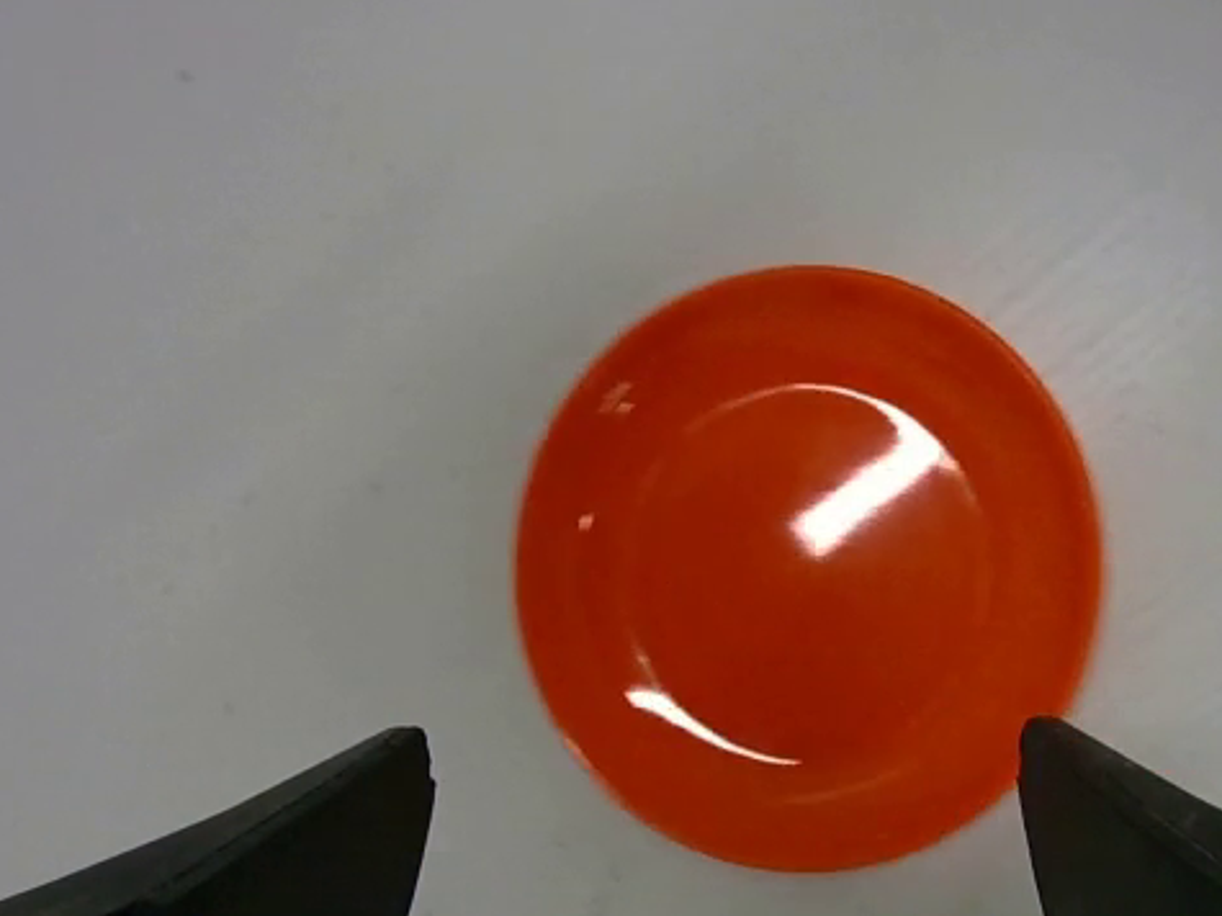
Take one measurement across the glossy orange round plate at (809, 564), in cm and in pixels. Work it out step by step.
Real size ~ 15.1 cm
Edges: (628, 806), (983, 328)
Apparent size = sqrt((983 - 628)**2 + (806 - 328)**2) = 595 px
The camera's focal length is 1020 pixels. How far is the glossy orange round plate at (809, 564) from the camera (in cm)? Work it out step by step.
Depth = focal length * real size / apparent size = 1020 * 15.1 / 595 = 25.9 cm
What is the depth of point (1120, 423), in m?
0.25
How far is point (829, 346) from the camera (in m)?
0.26
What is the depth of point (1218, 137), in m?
0.24
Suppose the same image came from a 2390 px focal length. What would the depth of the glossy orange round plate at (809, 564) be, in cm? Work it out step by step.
Depth = focal length * real size / apparent size = 2390 * 15.1 / 595 = 60.7 cm
